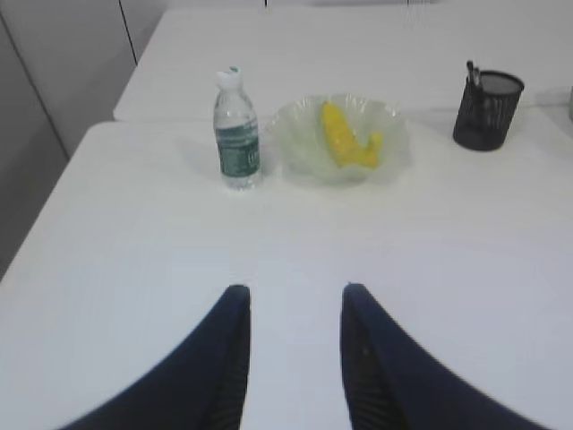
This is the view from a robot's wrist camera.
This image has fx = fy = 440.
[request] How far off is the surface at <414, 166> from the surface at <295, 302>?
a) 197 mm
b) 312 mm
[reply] b
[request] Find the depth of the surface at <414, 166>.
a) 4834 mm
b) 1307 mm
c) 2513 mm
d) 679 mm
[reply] d
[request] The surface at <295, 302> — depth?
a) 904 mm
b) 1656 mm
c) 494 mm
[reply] c
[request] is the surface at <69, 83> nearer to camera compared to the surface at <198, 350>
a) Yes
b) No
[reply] b
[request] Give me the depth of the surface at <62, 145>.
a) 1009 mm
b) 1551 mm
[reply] b
